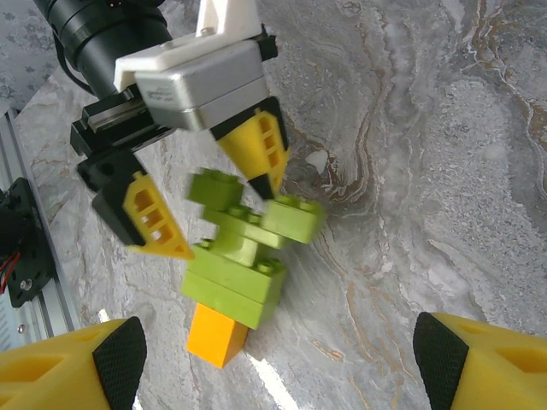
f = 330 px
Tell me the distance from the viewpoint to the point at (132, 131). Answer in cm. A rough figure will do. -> Somewhere near 18 cm.
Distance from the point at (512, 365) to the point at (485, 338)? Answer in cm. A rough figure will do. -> My estimate is 1 cm.
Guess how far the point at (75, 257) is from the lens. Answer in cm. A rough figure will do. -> That's 39 cm.
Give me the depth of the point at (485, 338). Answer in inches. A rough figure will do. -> 3 in from the camera.
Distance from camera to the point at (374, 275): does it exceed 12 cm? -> yes
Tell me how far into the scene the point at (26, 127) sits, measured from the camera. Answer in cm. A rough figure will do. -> 56 cm, roughly.
